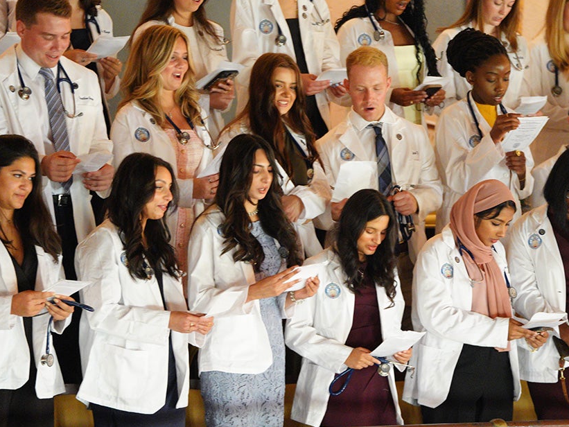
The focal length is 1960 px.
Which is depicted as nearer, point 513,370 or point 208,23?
point 513,370

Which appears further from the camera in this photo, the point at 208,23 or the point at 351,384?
the point at 208,23

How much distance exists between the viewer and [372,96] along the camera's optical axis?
960 centimetres

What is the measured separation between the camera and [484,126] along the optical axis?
1005 centimetres

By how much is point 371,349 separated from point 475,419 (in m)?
0.59

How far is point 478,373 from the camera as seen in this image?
8.42m

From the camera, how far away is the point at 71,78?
888 cm

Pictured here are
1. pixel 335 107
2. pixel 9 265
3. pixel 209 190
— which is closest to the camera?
pixel 9 265

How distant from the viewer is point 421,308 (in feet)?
27.5

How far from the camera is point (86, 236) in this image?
8.15 meters

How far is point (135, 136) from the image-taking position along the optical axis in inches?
345

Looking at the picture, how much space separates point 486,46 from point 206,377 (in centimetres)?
319

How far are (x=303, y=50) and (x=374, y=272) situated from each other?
2.58 m

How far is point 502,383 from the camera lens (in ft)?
27.8

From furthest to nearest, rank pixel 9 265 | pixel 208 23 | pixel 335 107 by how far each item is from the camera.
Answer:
pixel 335 107 > pixel 208 23 > pixel 9 265

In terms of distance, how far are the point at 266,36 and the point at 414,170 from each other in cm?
124

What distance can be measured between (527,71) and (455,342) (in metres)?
3.79

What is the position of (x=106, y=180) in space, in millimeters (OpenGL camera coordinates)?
(-756, 140, -8319)

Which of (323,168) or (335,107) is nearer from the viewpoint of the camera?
(323,168)

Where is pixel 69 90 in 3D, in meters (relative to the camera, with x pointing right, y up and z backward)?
(-0.97, 0.55, -8.83)

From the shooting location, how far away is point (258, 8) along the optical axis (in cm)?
1047

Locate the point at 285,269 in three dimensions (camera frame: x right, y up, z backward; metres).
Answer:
(0.00, -0.23, -8.01)

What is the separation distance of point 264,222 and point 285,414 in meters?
1.23
